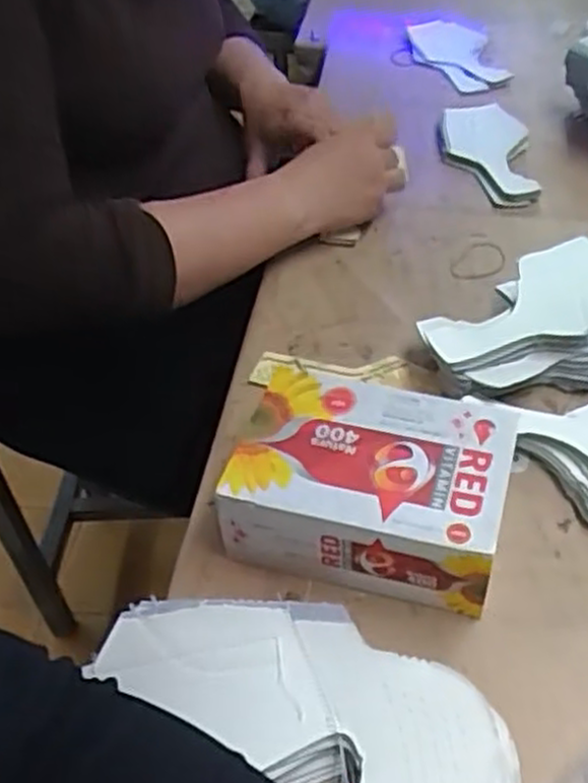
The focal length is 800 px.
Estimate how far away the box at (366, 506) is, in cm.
48.5
